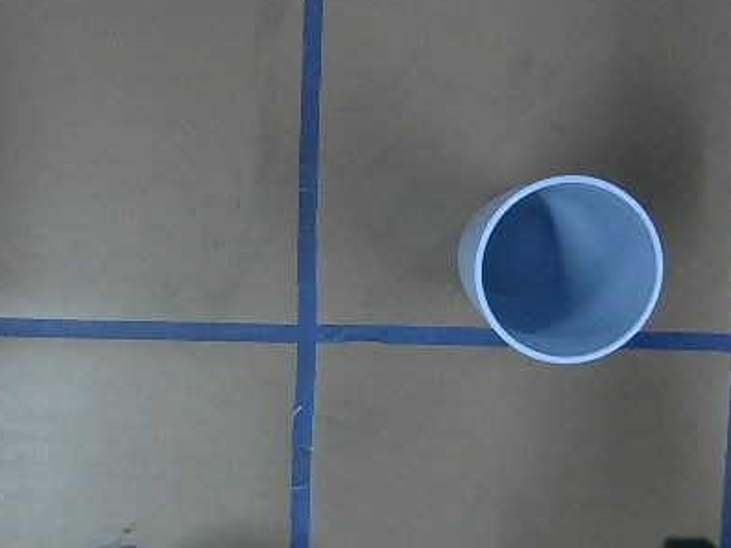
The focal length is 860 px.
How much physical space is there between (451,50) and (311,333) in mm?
166

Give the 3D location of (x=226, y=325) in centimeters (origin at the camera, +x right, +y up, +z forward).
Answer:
(-7.4, -2.7, 45.3)

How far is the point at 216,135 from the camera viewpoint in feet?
1.455

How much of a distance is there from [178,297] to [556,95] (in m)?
0.226

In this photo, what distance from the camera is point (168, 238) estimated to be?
446mm

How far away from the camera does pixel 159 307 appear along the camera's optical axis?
17.69 inches

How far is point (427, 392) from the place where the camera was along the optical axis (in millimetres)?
464

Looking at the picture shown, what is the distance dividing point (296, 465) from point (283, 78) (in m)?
0.206

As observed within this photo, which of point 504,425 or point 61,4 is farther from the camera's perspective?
point 504,425

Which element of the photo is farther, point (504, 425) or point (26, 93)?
point (504, 425)

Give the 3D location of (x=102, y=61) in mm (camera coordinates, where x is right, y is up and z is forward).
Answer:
(-136, 110, 436)

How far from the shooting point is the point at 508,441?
47.0cm

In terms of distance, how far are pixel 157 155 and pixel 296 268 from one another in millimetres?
93

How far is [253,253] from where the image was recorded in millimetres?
450

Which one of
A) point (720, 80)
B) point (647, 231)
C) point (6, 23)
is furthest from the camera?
point (720, 80)

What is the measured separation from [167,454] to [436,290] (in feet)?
0.552

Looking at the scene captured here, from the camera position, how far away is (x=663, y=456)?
476mm

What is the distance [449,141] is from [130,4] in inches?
7.08

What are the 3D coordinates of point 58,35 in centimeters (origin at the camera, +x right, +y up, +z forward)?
(-15.8, 12.2, 43.3)

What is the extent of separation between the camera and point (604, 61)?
17.91 inches

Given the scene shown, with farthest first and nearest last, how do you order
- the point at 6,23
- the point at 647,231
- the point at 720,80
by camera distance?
the point at 720,80
the point at 6,23
the point at 647,231

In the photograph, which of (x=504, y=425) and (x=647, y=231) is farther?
(x=504, y=425)

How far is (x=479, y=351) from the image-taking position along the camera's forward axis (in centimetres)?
46.4
